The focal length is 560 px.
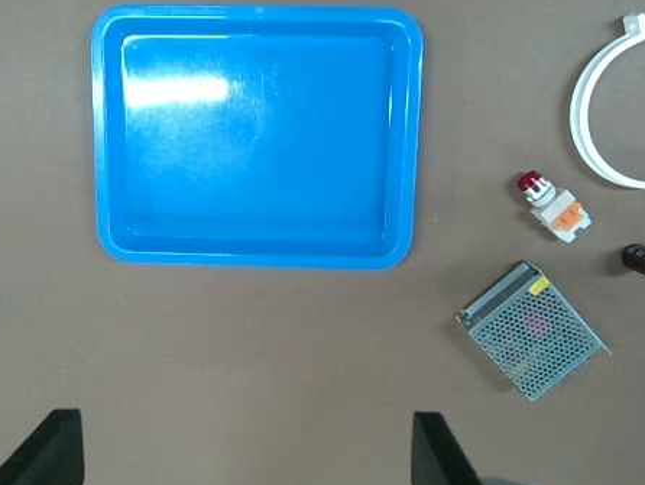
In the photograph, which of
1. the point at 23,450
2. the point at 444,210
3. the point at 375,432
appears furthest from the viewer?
the point at 375,432

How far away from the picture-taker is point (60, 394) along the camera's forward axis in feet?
2.108

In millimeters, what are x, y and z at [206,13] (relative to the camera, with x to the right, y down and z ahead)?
(-115, -226, 541)

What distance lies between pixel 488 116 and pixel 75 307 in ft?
1.644

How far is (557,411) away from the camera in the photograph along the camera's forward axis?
0.669 metres

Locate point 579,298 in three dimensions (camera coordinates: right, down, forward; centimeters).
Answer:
(28.4, 6.2, 64.4)

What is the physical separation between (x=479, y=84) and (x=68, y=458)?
55.3 centimetres

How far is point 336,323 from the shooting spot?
0.638 metres

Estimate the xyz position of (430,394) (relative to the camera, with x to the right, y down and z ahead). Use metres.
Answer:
(0.123, 0.175, 0.659)

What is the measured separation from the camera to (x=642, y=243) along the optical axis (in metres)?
0.634

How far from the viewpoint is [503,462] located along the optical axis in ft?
2.230

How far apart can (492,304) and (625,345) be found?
0.174 meters

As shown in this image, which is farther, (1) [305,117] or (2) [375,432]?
(2) [375,432]

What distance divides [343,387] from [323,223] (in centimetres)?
19.3

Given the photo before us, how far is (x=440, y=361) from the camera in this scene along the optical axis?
652 mm

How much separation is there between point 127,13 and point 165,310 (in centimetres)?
31.8

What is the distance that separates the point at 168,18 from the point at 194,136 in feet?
0.398

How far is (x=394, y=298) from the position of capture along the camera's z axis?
635 millimetres

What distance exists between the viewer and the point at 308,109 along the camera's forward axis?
58.9 cm

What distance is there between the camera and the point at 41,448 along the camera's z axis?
0.123m

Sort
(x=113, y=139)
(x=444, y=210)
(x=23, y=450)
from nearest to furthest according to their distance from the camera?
(x=23, y=450)
(x=113, y=139)
(x=444, y=210)
